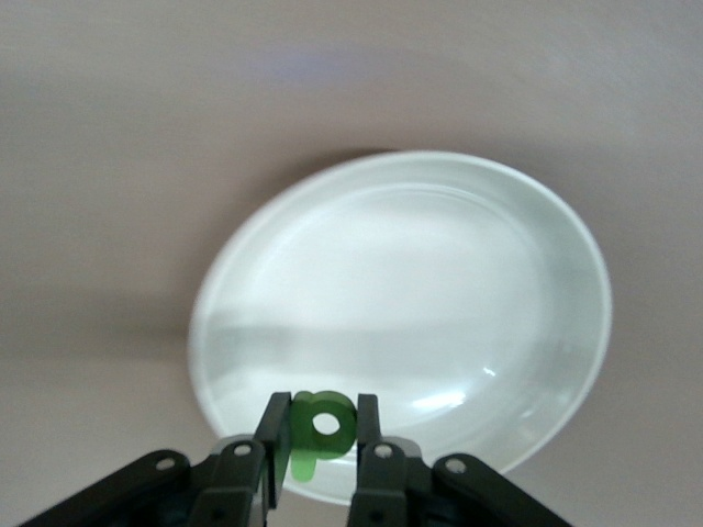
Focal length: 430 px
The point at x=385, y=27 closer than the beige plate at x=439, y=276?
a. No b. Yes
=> b
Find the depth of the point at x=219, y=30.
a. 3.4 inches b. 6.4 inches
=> b
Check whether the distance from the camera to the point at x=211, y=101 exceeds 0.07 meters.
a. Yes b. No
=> a
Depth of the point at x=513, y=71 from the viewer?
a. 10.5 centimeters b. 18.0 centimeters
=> b
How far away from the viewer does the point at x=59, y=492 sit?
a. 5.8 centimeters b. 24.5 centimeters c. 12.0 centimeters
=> b
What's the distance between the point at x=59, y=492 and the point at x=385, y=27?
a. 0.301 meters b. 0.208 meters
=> a
